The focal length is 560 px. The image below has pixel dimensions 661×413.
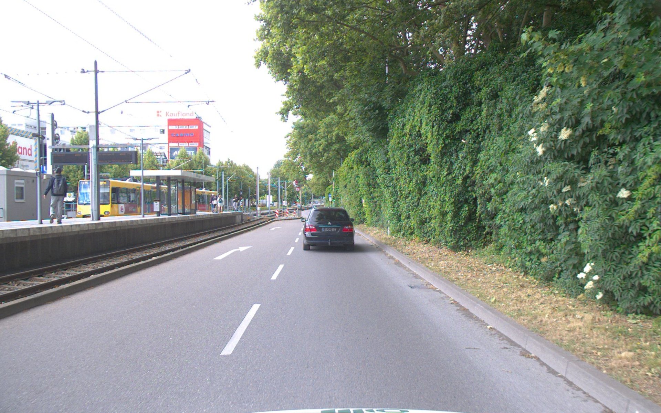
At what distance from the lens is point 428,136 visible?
15609 mm

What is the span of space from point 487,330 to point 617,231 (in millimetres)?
1933

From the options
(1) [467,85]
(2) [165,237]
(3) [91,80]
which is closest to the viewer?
(1) [467,85]

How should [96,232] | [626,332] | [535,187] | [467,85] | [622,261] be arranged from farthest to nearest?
[96,232] > [467,85] > [535,187] > [622,261] > [626,332]

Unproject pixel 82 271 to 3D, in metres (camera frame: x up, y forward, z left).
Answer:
(-1.76, 15.07, 6.87)

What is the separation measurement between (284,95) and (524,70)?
25.1m

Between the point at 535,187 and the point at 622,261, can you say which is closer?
the point at 622,261

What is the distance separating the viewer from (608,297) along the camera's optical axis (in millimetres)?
7304

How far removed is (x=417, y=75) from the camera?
18.1 meters

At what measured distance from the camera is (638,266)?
648 cm

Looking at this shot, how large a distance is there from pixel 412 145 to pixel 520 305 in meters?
9.89

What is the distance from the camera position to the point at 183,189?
39.5 meters

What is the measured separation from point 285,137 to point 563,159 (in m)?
66.1

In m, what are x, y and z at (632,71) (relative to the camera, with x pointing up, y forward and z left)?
(1.37, 6.04, -3.22)

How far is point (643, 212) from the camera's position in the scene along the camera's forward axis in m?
6.48

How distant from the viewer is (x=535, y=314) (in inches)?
282

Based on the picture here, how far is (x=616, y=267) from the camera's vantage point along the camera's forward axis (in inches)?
264

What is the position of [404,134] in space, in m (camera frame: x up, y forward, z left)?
(2.05, 17.33, -2.15)

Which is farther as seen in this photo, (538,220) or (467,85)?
(467,85)

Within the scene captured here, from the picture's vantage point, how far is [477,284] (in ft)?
32.4

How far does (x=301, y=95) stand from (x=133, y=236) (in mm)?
13347

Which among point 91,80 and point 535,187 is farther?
point 91,80

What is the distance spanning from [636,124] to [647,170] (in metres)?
0.54
